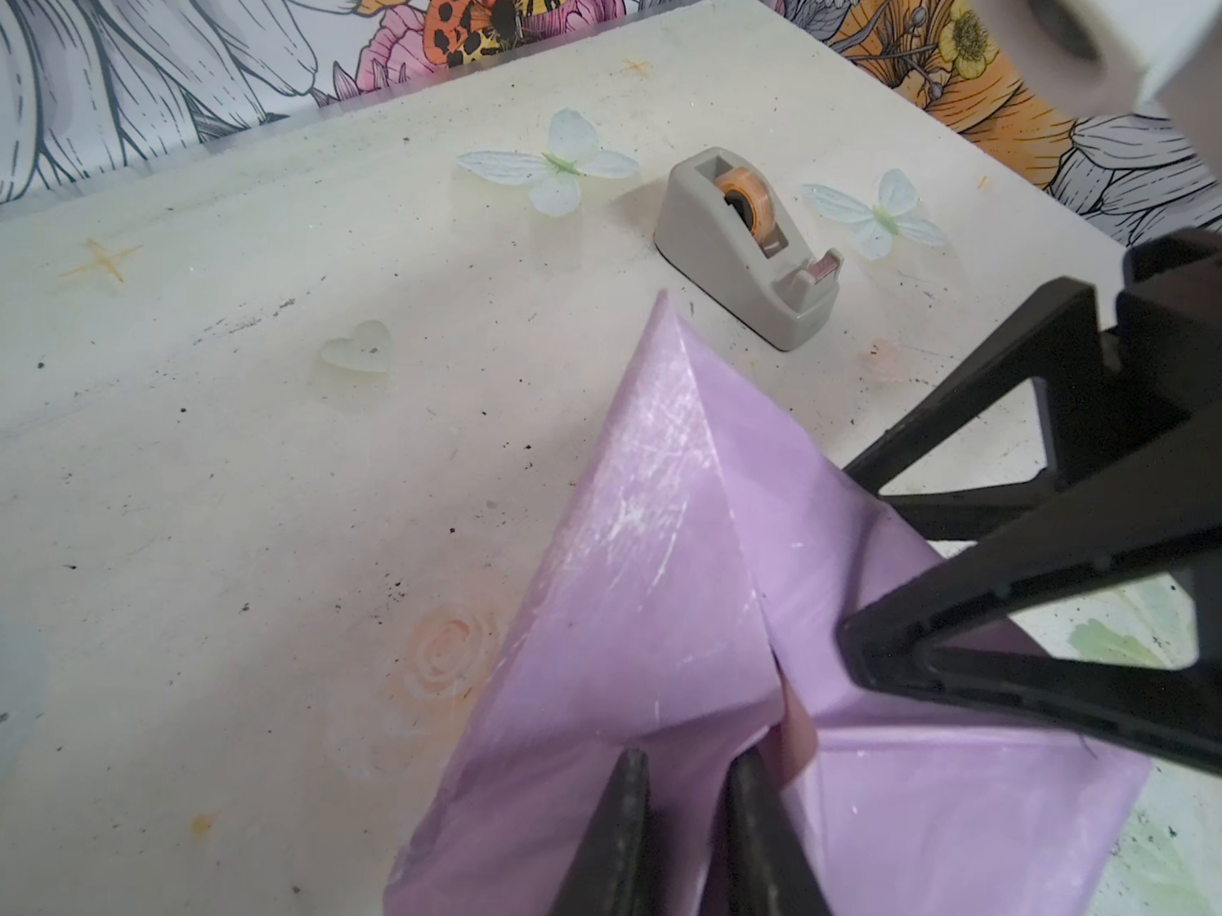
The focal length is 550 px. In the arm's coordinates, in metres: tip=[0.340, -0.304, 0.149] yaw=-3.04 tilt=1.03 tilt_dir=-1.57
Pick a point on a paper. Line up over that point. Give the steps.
Paper: at (664, 521)
Going straight down, the gripper lands at: (688, 787)
Error right in the picture ≈ -0.006 m
Error up in the picture ≈ 0.042 m
Picture right, in the arm's axes = (cos(yaw), sin(yaw)) = (cos(-3.04), sin(-3.04)) = (-0.995, -0.101)
Picture up, in the arm's axes = (-sin(yaw), cos(yaw)) = (0.101, -0.995)
Move = error right × picture right + error up × picture up = -0.006 × (-0.995, -0.101) + 0.042 × (0.101, -0.995) = (0.010, -0.041) m
Goal = tip + move = (0.340, -0.304) + (0.010, -0.041) = (0.350, -0.345) m
Distance to move = √(0.010² + (-0.041)²) = 0.042 m
Already lined up (within 0.02 m)? 0.042 ≥ 0.02, so no
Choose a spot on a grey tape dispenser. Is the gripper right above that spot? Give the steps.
Grey tape dispenser: at (746, 252)
Going straight down, the gripper lands at: (688, 787)
Error right in the picture ≈ 0.052 m
Error up in the picture ≈ 0.261 m
Picture right, in the arm's axes = (cos(yaw), sin(yaw)) = (cos(-3.04), sin(-3.04)) = (-0.995, -0.101)
Picture up, in the arm's axes = (-sin(yaw), cos(yaw)) = (0.101, -0.995)
Move = error right × picture right + error up × picture up = 0.052 × (-0.995, -0.101) + 0.261 × (0.101, -0.995) = (-0.025, -0.265) m
Goal = tip + move = (0.340, -0.304) + (-0.025, -0.265) = (0.315, -0.569) m
Distance to move = √((-0.025)² + (-0.265)²) = 0.266 m
Lined up (within 0.02 m)? 0.266 ≥ 0.02, so no
